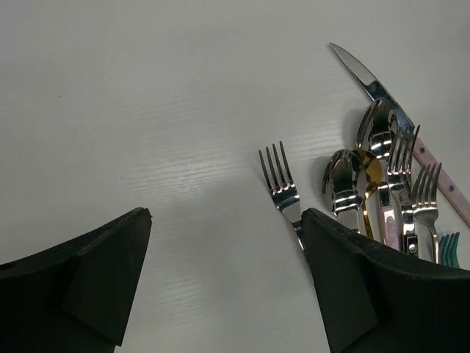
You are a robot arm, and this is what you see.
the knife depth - 26.7 centimeters.
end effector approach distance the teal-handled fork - 4.2 centimeters.
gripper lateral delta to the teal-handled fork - Right by 20.7 centimeters.
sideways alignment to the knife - Right by 13.1 centimeters.
